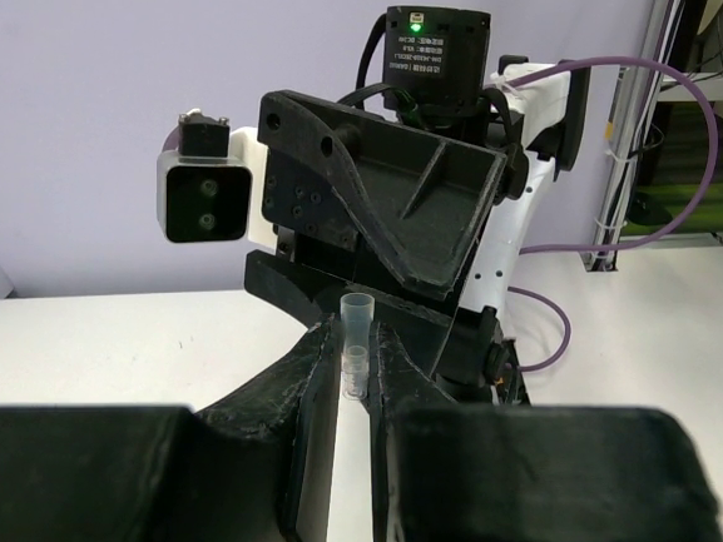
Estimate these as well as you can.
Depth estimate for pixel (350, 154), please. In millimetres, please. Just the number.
193
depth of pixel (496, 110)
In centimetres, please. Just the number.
32.6
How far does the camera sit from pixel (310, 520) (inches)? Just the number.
2.8
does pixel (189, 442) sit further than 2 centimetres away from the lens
yes
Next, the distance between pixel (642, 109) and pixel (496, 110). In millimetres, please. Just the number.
424
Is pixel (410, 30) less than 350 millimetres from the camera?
yes
